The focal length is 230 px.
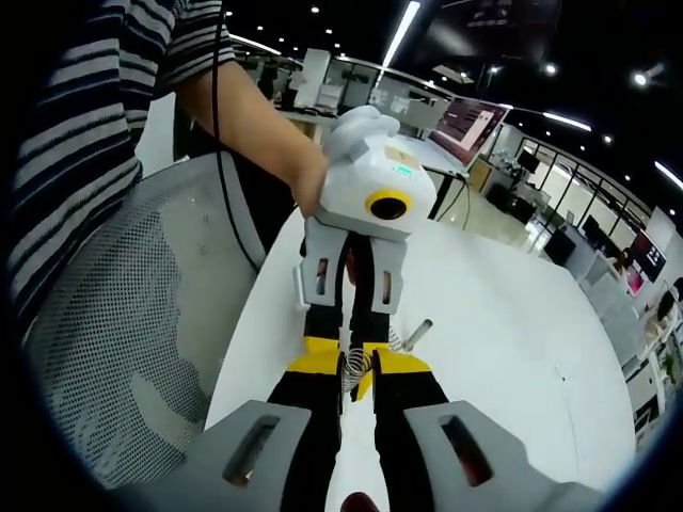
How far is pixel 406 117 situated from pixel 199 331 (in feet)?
18.88

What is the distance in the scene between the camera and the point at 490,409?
20.9 centimetres

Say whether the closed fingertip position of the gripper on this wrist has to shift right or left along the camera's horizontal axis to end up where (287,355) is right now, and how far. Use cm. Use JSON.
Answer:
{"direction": "left", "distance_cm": 7.4}

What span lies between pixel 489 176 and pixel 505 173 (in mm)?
410

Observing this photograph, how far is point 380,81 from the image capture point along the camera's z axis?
4.28 meters

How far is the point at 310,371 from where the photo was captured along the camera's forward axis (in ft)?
0.28

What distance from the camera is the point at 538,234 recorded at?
3725 mm

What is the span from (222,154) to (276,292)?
19.7cm

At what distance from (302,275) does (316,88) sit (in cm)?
591.8

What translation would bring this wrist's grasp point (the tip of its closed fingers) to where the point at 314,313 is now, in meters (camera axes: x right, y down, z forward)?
(-0.028, -0.022, 0.019)

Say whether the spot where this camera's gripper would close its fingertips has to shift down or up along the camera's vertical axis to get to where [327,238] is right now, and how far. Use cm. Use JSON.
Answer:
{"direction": "up", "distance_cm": 7.2}

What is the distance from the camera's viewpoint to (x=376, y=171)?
11.8 cm

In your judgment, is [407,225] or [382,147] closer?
[382,147]

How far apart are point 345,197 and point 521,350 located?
419mm

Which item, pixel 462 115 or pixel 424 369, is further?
pixel 462 115

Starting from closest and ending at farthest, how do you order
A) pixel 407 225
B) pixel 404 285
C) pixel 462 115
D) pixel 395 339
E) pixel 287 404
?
pixel 287 404, pixel 407 225, pixel 395 339, pixel 404 285, pixel 462 115

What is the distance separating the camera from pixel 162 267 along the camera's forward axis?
0.543 ft

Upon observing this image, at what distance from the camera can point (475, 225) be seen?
115.33 inches

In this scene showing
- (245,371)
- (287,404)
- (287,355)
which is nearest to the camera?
(287,404)

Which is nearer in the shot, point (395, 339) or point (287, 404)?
point (287, 404)

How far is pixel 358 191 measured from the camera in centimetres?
12.8

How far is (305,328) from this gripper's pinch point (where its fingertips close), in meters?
0.04

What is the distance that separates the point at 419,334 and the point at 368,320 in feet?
0.40

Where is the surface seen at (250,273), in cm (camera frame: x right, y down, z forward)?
(-14.7, 2.9, 30.6)

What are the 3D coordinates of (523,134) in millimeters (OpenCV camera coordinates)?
(4559, -3136, 4069)

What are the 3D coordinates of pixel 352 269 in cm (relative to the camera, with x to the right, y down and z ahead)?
(0.1, 1.5, 21.0)

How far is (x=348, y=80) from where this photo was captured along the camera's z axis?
14.244 ft
